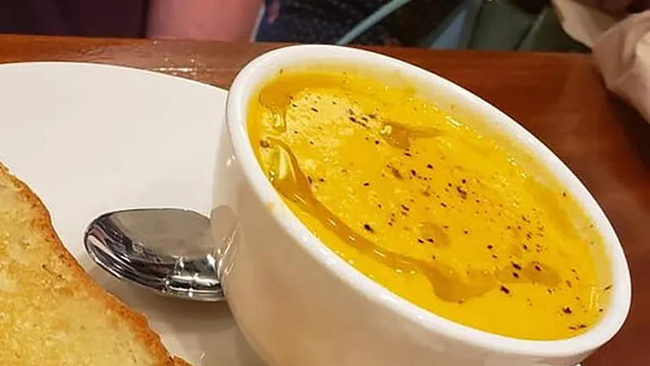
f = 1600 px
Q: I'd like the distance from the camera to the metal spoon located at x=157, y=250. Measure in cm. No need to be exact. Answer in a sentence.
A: Relative to the camera, the metal spoon located at x=157, y=250 sits at a depth of 48 cm.
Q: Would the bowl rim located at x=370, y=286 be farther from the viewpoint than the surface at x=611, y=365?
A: No
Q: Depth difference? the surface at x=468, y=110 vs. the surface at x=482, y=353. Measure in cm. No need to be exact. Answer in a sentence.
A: The surface at x=468, y=110 sits deeper in the scene than the surface at x=482, y=353, by 8 cm.
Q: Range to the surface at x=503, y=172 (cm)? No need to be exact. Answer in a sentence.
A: The surface at x=503, y=172 sits 47 cm from the camera.
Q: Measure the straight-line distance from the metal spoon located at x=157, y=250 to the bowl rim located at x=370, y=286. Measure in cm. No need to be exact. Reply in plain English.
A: Straight-line distance, the metal spoon located at x=157, y=250 to the bowl rim located at x=370, y=286: 10 cm.
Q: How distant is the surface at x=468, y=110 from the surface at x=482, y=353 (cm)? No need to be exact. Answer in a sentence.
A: A straight line from the surface at x=482, y=353 to the surface at x=468, y=110 would be 10 cm long.
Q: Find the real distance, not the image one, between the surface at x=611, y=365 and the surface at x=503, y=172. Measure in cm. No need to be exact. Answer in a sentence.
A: The distance separating the surface at x=611, y=365 and the surface at x=503, y=172 is roughly 10 cm.
